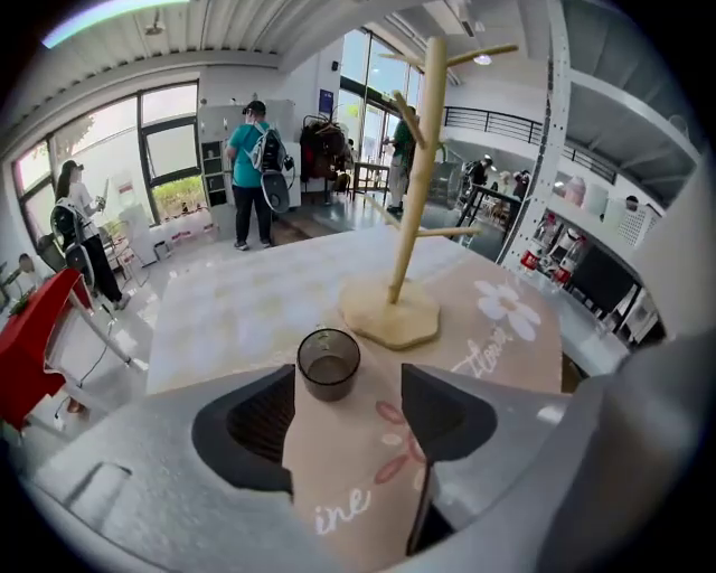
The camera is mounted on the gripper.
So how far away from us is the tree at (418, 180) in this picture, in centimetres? 15.0 cm
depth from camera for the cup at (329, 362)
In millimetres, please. 177 mm
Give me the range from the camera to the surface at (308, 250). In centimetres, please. 37.9 cm
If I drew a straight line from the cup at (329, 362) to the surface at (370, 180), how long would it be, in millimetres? 3974 mm
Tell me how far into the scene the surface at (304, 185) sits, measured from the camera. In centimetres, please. 278.9 cm
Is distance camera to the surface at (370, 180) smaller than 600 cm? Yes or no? Yes
